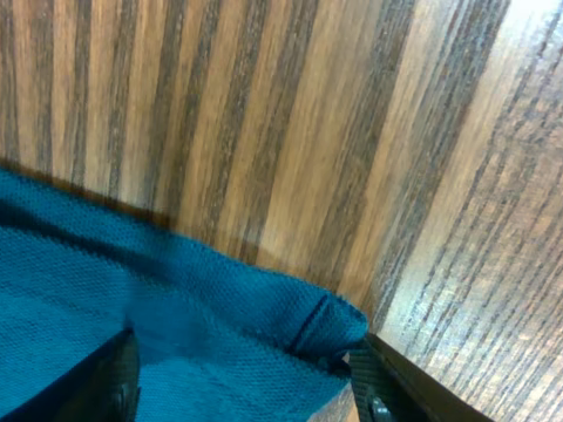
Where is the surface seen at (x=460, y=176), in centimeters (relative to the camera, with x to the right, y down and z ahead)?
(3.7, -0.7, 8.1)

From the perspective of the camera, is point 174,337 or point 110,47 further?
point 174,337

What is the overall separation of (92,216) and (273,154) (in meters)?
0.043

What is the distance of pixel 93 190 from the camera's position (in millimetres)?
82

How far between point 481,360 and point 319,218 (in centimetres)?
5.7

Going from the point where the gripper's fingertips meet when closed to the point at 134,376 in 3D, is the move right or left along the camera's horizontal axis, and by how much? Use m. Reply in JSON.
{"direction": "left", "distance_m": 0.028}

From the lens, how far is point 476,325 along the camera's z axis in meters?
0.095

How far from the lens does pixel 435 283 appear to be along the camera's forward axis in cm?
9.1

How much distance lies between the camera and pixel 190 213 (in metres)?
0.085

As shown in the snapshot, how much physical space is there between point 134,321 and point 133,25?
6.8 cm

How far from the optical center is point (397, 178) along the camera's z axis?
82mm

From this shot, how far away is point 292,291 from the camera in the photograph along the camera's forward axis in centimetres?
9.0

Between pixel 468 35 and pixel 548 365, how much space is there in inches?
3.22

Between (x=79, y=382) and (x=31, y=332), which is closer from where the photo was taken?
(x=79, y=382)

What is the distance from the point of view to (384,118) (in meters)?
0.077

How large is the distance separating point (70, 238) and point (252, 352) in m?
0.051

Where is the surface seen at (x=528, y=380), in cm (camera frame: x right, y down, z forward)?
(6.2, 4.3, 10.1)

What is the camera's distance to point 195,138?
0.078 meters

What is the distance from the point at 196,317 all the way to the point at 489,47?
3.29 inches

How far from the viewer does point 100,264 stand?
87 mm

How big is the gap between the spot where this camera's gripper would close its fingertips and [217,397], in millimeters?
20

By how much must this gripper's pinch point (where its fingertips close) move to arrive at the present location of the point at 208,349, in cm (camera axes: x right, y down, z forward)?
(-1.1, 0.1, 0.0)

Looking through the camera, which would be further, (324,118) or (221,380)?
(221,380)

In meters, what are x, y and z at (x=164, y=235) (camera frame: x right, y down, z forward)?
(-0.027, 0.006, 0.085)
